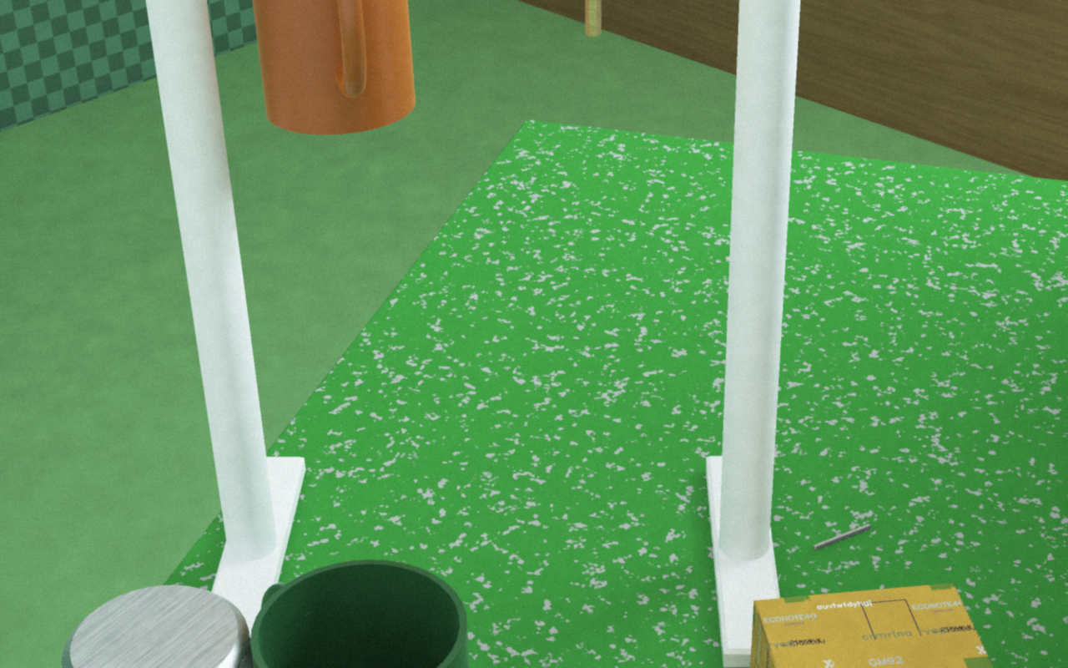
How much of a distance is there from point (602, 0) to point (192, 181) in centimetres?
314.5

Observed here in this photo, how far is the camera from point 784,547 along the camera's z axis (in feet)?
2.965

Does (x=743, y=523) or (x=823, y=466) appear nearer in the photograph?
(x=743, y=523)

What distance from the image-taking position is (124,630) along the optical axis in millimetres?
695

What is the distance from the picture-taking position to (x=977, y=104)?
10.564 ft

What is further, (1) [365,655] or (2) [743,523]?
(2) [743,523]

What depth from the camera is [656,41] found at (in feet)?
12.335

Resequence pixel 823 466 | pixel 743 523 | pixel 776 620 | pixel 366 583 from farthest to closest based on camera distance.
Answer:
1. pixel 823 466
2. pixel 743 523
3. pixel 776 620
4. pixel 366 583

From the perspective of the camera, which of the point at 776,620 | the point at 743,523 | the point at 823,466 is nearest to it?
the point at 776,620

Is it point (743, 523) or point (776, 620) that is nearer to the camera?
point (776, 620)

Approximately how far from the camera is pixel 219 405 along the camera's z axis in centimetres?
83.7

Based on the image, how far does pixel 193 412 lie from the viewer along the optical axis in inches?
102.34

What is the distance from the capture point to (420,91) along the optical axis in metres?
3.600

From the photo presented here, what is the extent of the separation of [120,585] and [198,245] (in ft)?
5.117

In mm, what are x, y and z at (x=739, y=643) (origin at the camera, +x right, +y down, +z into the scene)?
(98, 147, 824)

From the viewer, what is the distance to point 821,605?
78.9cm

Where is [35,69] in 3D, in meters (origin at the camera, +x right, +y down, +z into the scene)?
(-1.002, -0.531, 3.485)

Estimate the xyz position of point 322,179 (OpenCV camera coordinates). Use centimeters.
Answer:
(-39.8, -28.9, 325.8)

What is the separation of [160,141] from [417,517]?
2622 mm

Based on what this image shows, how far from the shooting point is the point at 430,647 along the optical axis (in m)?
0.734

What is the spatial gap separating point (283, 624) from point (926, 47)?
2.754 meters

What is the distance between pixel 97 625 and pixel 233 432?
0.165 meters
